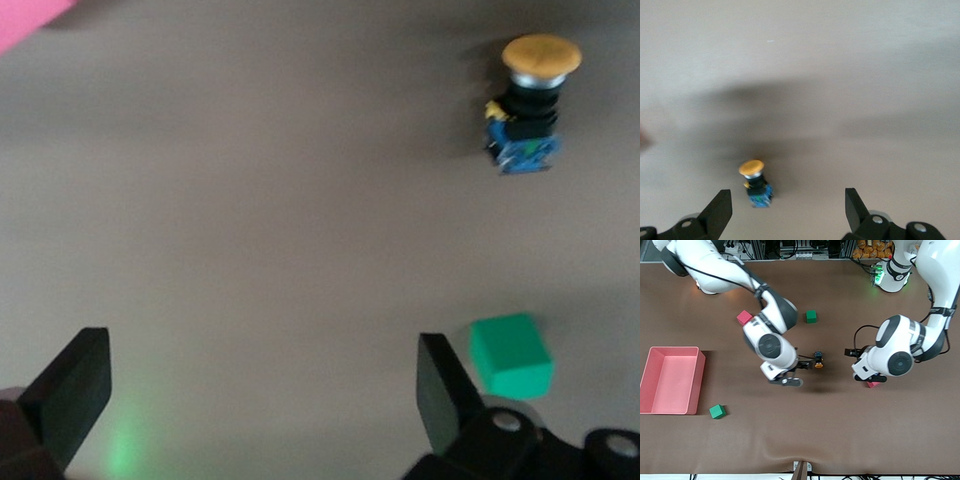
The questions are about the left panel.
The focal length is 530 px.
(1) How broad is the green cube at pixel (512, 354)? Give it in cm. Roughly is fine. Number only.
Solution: 6
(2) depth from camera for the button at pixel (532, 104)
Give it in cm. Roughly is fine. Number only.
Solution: 29
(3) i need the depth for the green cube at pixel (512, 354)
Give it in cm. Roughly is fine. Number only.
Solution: 42
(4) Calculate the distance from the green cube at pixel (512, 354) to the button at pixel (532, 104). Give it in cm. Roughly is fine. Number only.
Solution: 23
